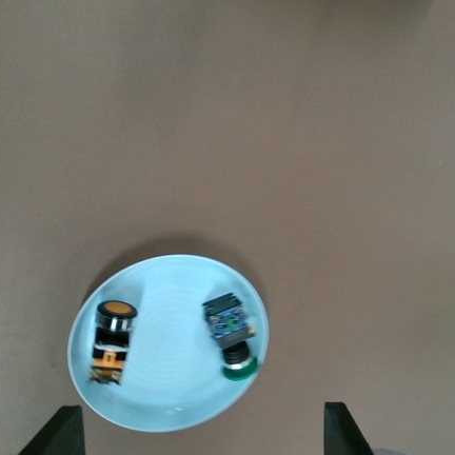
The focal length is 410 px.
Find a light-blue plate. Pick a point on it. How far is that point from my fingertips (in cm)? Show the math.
Where the fingertips would meet: pixel (206, 411), depth ≈ 16.4 cm
Light-blue plate: pixel (173, 389), depth ≈ 41.2 cm
Forward = object depth - fingertip depth = 41.2 - 16.4 = 24.8 cm
Right of the fingertips ≈ -4.9 cm
Down from the fingertips ≈ 7.1 cm
Total distance = √(forward² + right² + down²) = √(24.8² + (-4.9)² + 7.1²) = 26.3 cm
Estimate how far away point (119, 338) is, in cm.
34.2
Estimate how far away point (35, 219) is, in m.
0.323
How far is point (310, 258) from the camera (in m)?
0.414
